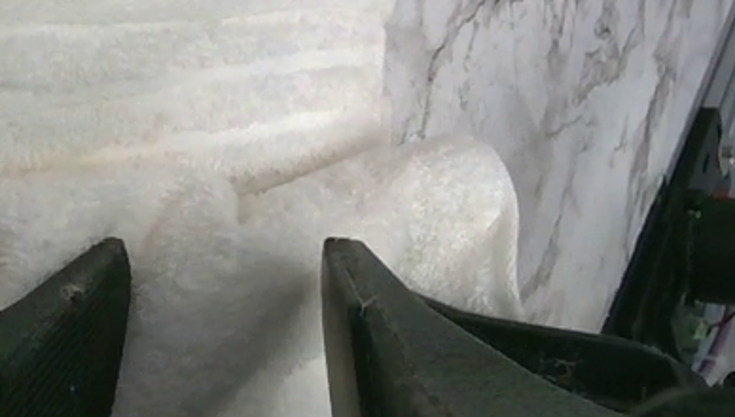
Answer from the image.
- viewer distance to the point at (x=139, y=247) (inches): 5.8
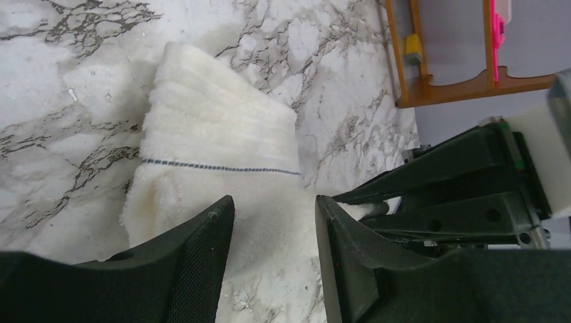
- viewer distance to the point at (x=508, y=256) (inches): 1.3
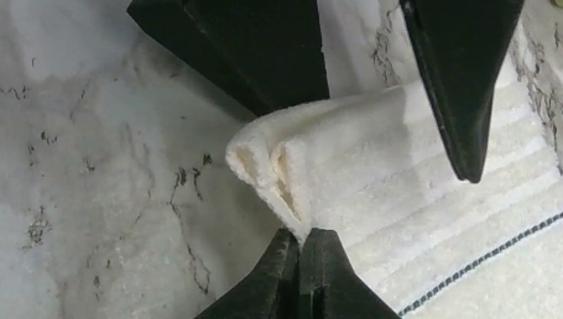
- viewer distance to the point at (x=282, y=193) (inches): 6.3
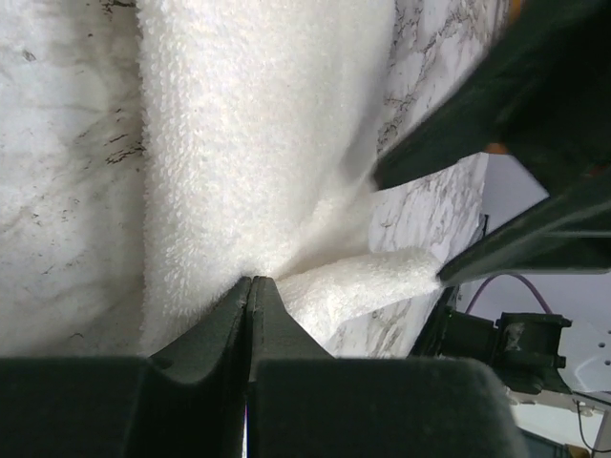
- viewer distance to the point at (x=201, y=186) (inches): 4.6
